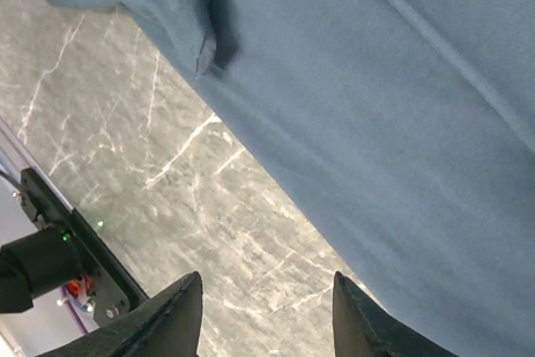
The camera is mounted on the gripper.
the blue-grey cloth at pixel (440, 103) L-R distance from jaws ... Right by 7.4 cm
